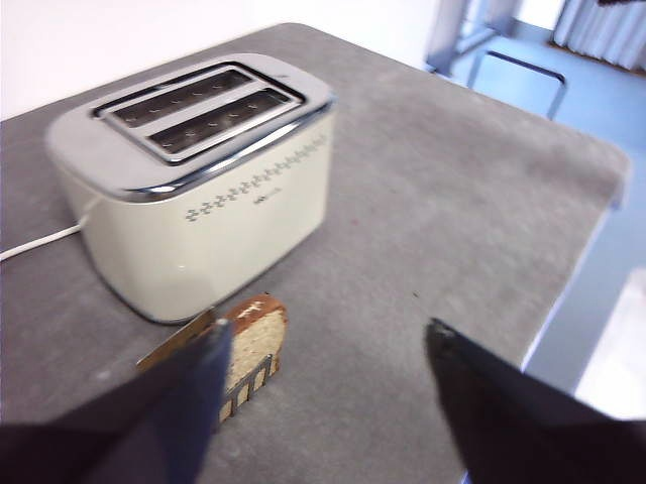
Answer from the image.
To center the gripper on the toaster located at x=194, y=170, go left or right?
left
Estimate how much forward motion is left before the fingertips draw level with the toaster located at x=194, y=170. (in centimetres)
23.3
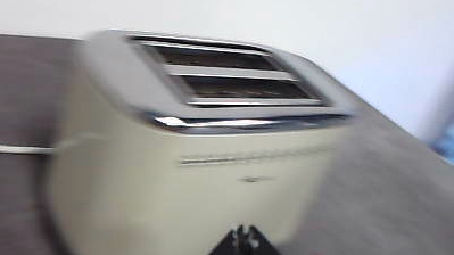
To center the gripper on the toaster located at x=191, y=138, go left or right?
left
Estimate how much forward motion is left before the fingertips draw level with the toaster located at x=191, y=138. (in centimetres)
22.4
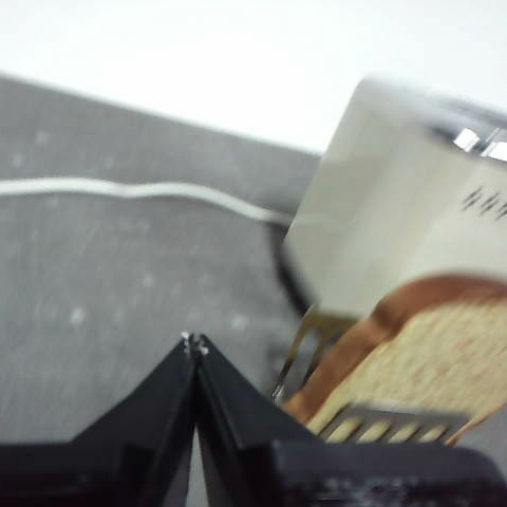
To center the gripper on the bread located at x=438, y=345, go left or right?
right
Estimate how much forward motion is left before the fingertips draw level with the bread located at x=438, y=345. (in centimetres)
7.5
